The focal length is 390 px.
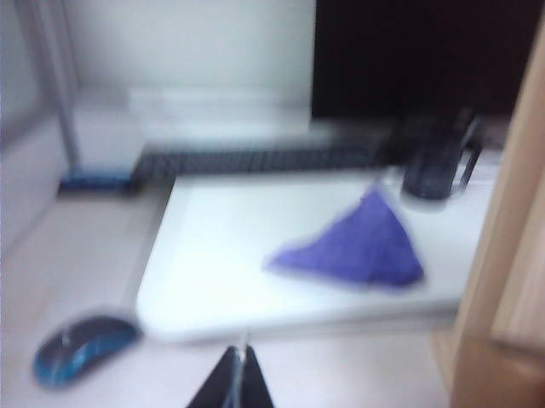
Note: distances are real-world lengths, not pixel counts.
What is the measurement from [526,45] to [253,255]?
584mm

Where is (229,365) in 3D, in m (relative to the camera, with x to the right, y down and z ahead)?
(-0.011, 0.036, 0.087)

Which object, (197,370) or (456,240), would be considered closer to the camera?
(197,370)

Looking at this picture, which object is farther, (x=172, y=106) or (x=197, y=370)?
(x=172, y=106)

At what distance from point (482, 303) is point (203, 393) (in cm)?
31.1

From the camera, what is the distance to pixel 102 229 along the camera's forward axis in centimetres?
62.4

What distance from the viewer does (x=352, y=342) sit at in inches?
16.81

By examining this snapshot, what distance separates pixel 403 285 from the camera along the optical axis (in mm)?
413

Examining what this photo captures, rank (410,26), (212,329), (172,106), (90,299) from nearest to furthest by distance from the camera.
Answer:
(212,329)
(90,299)
(410,26)
(172,106)

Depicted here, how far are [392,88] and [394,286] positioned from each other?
1.283ft

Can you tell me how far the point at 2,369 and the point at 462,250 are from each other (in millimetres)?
533

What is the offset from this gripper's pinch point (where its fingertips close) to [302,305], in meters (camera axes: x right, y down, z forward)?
(0.033, 0.066, 0.304)

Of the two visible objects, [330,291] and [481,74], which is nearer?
[330,291]

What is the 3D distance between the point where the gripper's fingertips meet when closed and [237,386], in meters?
0.009

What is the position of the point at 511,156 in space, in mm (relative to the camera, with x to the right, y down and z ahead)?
(163, -34, 273)

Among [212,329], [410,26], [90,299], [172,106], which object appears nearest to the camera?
[212,329]

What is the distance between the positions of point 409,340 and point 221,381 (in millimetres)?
399

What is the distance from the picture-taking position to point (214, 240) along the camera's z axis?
503 millimetres

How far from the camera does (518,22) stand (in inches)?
24.90

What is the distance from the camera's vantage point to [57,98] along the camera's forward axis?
2.327ft

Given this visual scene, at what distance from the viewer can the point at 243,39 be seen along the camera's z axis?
0.726m

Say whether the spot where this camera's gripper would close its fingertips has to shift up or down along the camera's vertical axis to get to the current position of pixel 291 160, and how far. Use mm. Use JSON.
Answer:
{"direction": "up", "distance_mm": 119}

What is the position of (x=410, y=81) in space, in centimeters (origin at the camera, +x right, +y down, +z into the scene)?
(22.3, -21.3, 66.4)

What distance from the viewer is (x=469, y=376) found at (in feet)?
0.859

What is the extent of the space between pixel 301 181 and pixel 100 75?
0.435 m

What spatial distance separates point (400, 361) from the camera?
0.405 m

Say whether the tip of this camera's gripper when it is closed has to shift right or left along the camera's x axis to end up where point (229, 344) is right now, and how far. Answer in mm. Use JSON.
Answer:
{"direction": "left", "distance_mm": 45}
